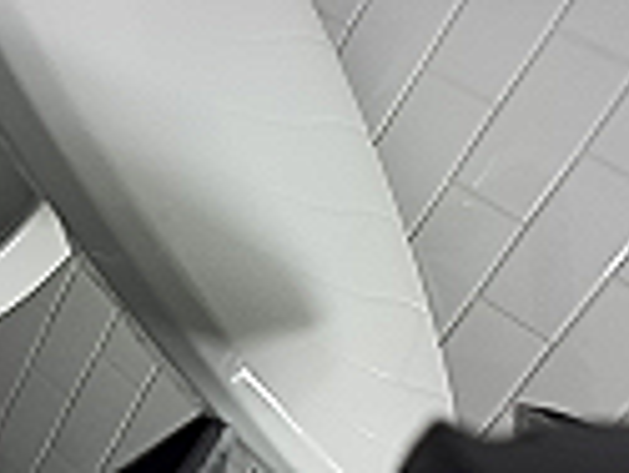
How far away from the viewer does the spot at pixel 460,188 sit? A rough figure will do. 44 cm.
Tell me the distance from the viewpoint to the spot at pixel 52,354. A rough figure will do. 56 cm.
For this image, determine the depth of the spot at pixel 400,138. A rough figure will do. 46 cm.
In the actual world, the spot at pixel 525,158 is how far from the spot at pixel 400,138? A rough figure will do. 12 cm.
